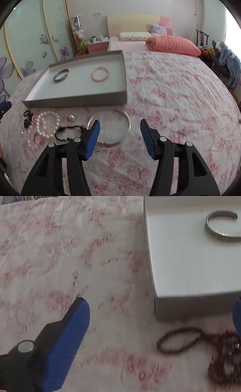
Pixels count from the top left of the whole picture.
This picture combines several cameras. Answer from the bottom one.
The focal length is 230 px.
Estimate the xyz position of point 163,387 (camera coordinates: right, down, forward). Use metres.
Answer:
(0.029, 0.072, 0.161)

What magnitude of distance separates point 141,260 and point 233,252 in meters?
0.110

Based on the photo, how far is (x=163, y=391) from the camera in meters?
0.159

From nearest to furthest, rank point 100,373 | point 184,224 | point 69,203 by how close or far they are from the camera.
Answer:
point 100,373
point 184,224
point 69,203

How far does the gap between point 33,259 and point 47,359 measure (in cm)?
22.7

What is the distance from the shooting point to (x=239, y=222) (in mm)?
276

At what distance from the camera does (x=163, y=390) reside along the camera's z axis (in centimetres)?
15.9

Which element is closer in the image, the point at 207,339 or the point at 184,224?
the point at 207,339

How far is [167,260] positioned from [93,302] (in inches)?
3.73

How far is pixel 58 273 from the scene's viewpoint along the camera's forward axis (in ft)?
0.845

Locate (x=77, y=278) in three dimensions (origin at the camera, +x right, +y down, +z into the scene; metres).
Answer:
(-0.048, -0.016, 0.248)

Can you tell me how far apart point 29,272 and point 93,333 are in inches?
4.81

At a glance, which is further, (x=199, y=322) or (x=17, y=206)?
(x=17, y=206)

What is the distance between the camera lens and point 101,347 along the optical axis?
19.1cm

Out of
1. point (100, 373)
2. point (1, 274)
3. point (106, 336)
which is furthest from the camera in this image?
point (1, 274)

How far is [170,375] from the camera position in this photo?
6.55 inches

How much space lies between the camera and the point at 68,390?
168 millimetres

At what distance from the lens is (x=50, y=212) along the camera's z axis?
0.358 m

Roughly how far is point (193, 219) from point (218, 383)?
0.224 metres

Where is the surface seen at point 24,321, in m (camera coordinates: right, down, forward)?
(-0.098, 0.032, 0.217)

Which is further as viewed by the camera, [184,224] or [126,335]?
[184,224]

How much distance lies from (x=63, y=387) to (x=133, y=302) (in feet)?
0.337

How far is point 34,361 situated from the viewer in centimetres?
7.8
